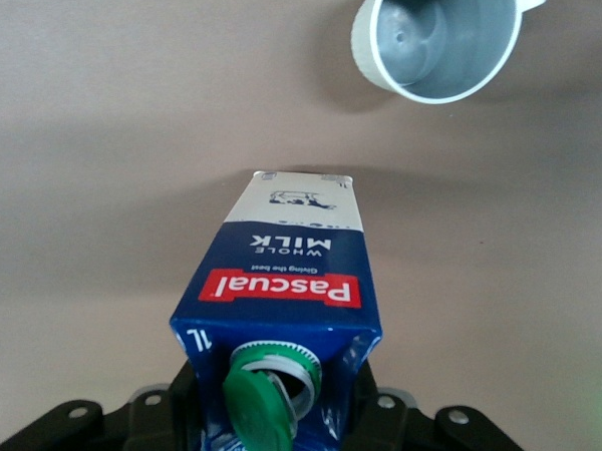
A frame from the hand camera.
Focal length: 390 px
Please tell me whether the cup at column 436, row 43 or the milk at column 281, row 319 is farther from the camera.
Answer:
cup
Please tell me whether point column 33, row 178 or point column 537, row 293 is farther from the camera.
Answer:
point column 537, row 293
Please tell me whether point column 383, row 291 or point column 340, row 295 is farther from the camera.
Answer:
point column 383, row 291
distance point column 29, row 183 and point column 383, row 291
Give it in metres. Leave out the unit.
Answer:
0.334
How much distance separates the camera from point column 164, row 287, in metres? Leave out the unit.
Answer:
0.373
